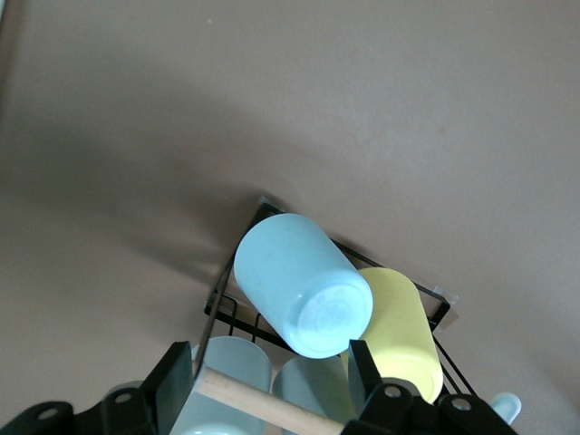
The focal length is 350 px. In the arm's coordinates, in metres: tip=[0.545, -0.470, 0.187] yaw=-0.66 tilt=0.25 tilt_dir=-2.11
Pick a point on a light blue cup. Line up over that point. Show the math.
Light blue cup: pixel (303, 285)
Where the gripper would land: (272, 302)
Error right in the picture ≈ 0.018 m
Error up in the picture ≈ 0.014 m
Picture right, in the arm's axes = (cos(yaw), sin(yaw)) = (cos(-0.66), sin(-0.66)) = (0.790, -0.613)
Picture up, in the arm's axes = (-sin(yaw), cos(yaw)) = (0.613, 0.790)
Move = error right × picture right + error up × picture up = 0.018 × (0.790, -0.613) + 0.014 × (0.613, 0.790) = (0.023, 0.000) m
Goal = tip + move = (0.545, -0.470) + (0.023, 0.000) = (0.568, -0.470) m
Distance to move = √(0.023² + 0.000²) = 0.023 m
Lined up to begin with (within 0.02 m)? 0.023 ≥ 0.02, so no
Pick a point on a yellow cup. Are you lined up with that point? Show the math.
Yellow cup: pixel (397, 335)
Where the gripper would land: (272, 302)
Error right in the picture ≈ 0.078 m
Error up in the picture ≈ -0.028 m
Picture right, in the arm's axes = (cos(yaw), sin(yaw)) = (cos(-0.66), sin(-0.66)) = (0.790, -0.613)
Picture up, in the arm's axes = (-sin(yaw), cos(yaw)) = (0.613, 0.790)
Move = error right × picture right + error up × picture up = 0.078 × (0.790, -0.613) + (-0.028) × (0.613, 0.790) = (0.044, -0.070) m
Goal = tip + move = (0.545, -0.470) + (0.044, -0.070) = (0.589, -0.540) m
Distance to move = √(0.044² + (-0.070)²) = 0.083 m
Lined up (within 0.02 m)? 0.083 ≥ 0.02, so no
